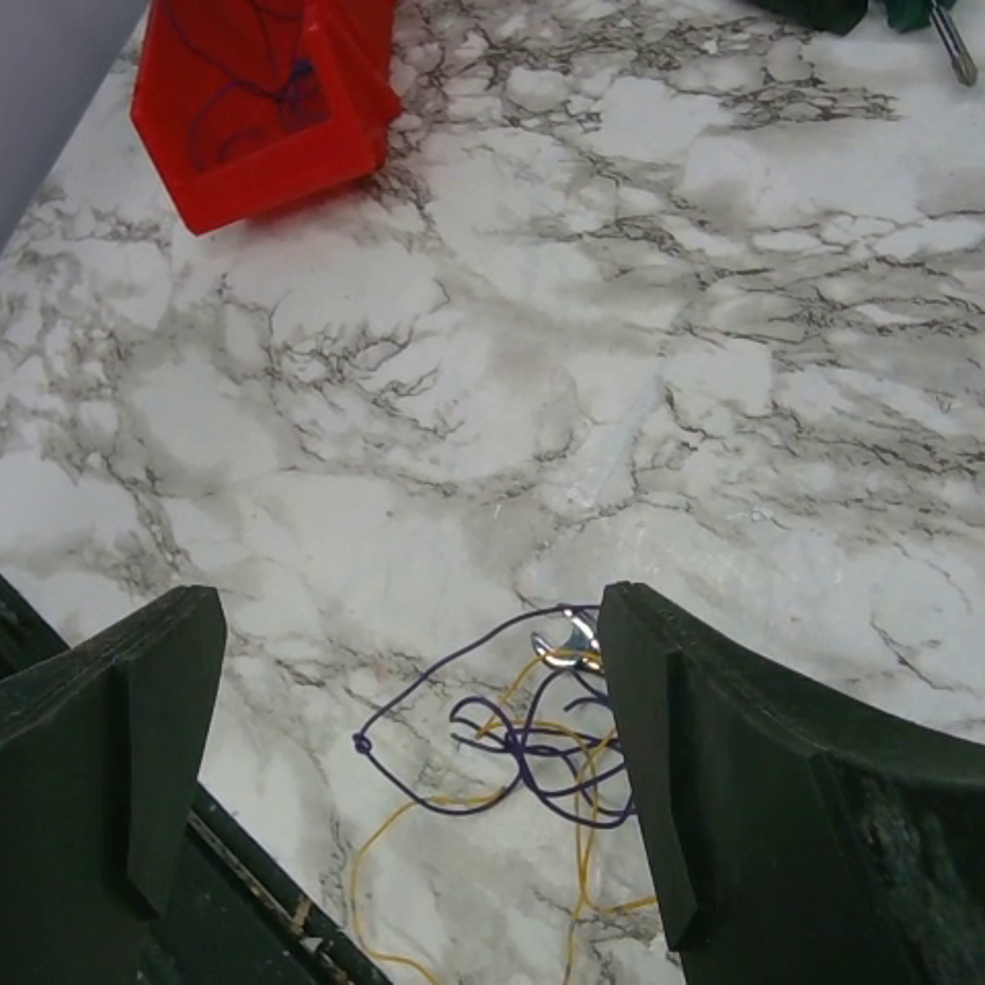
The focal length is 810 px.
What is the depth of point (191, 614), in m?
0.130
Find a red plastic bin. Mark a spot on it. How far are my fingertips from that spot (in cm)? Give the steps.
Where the fingertips would meet: at (407, 603), depth: about 14.9 cm
Red plastic bin: at (263, 107), depth: about 48.2 cm
Ahead = object depth - fingertip depth = 48.2 - 14.9 = 33.3 cm
Right of the fingertips: about -10.0 cm
Down from the fingertips: about -25.4 cm
Distance = sqrt(ahead^2 + right^2 + down^2) = sqrt(33.3^2 + (-10.0)^2 + (-25.4)^2) = 43.1 cm
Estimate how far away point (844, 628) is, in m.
0.259
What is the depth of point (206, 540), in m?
0.407
